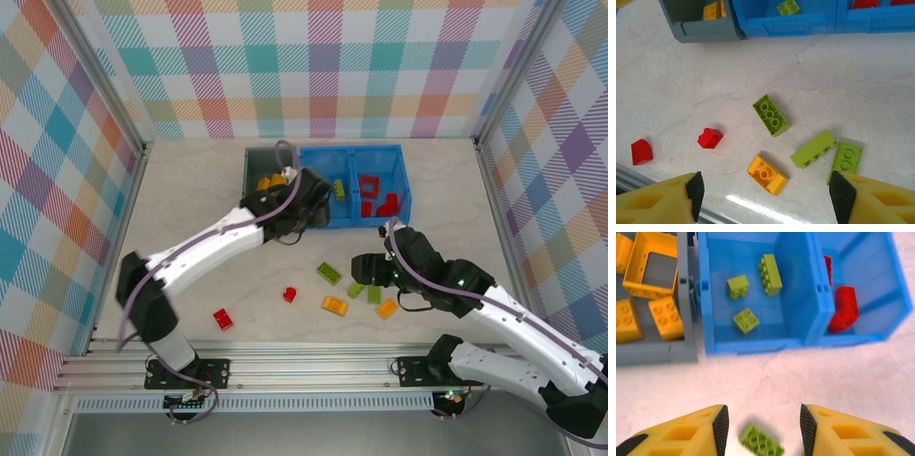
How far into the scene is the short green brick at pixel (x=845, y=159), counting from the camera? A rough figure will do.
Maybe 0.25 meters.
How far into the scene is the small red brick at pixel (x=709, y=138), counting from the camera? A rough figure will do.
Maybe 0.31 meters.
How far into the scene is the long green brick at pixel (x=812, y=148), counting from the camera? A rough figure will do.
Maybe 0.25 meters.
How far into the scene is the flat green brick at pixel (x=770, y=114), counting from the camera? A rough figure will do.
Maybe 0.30 meters.
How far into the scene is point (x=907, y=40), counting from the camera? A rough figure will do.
Maybe 0.26 meters.
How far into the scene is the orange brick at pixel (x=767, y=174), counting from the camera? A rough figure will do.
Maybe 0.28 meters.
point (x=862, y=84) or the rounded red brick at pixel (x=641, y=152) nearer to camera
Should be point (x=862, y=84).
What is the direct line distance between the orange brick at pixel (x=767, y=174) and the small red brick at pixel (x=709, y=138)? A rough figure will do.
I get 0.11 meters.
